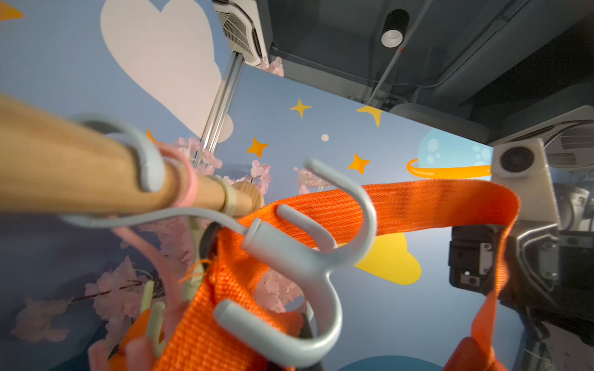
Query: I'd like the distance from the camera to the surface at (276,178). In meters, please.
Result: approx. 0.605 meters
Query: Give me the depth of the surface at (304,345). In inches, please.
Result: approx. 2.8 inches
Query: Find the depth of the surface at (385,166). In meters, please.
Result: approx. 0.600 meters
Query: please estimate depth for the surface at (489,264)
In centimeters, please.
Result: approx. 19.7 centimeters
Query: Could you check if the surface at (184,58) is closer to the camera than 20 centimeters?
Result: no
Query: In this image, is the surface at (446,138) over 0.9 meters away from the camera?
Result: no
